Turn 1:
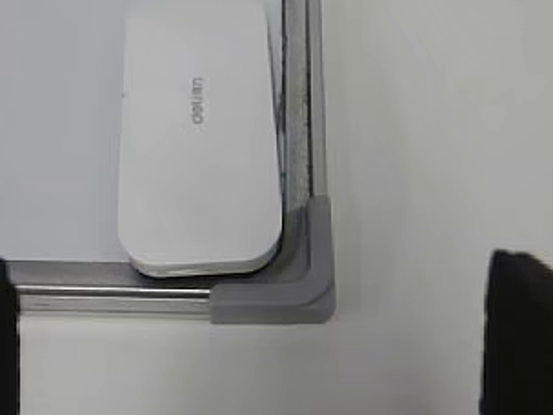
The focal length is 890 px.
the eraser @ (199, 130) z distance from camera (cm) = 36.2
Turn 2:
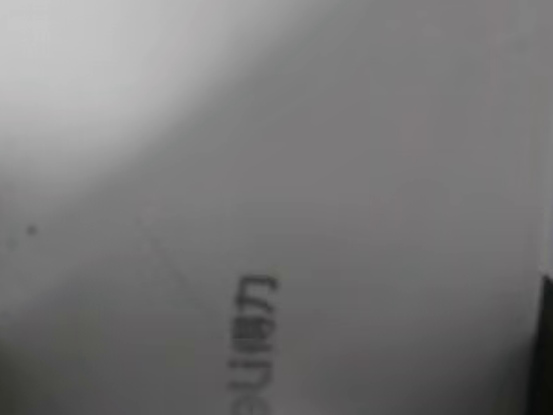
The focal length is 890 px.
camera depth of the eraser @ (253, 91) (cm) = 8.7
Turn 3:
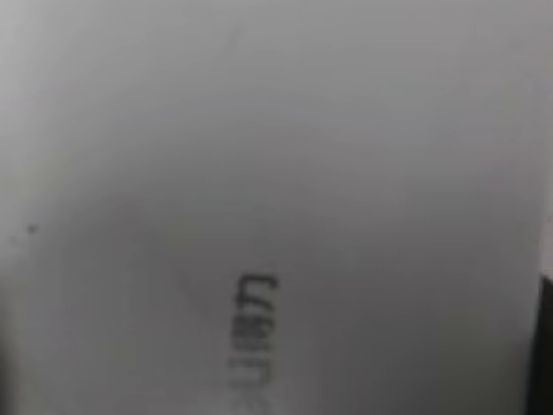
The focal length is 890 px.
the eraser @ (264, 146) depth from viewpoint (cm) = 8.9
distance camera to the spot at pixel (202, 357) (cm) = 9.6
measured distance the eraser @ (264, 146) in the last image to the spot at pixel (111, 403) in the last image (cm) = 3.3
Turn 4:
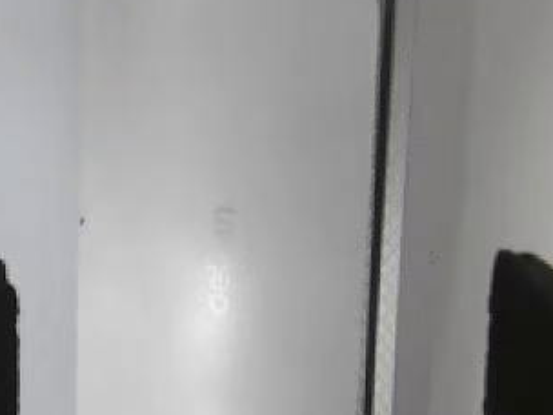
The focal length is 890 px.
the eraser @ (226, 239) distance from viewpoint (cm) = 20.8
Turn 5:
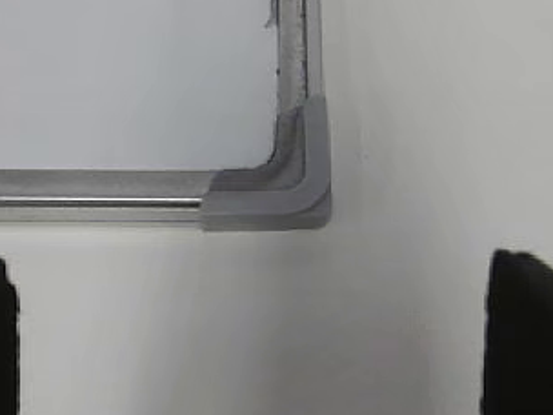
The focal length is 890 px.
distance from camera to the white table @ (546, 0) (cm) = 36.2
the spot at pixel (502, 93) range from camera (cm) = 34.6
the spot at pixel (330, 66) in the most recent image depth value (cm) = 34.9
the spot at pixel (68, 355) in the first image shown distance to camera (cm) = 33.4
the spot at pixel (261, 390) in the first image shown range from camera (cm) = 32.9
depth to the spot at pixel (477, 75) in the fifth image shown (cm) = 34.9
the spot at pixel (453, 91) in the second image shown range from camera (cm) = 8.9
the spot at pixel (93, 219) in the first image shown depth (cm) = 35.4
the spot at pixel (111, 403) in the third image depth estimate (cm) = 9.8
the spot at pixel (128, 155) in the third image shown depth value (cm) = 9.0
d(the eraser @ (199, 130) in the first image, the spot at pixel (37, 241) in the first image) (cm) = 7.7
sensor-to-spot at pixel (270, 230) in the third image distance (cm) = 9.2
